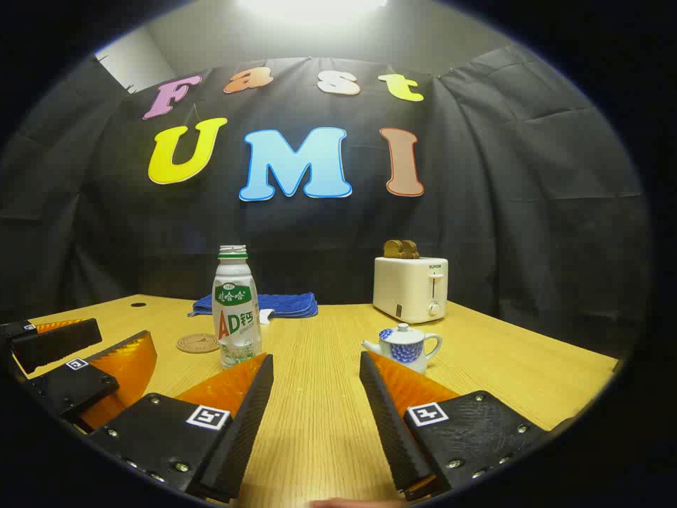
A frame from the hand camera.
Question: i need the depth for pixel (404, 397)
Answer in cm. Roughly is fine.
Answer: 8 centimeters

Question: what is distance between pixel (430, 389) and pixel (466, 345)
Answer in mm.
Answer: 377 millimeters

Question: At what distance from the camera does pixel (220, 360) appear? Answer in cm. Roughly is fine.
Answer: 27 centimeters

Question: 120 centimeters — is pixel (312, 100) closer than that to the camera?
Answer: yes

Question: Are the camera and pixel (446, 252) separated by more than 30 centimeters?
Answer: yes

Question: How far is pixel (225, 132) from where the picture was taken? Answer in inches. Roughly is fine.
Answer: 20 inches

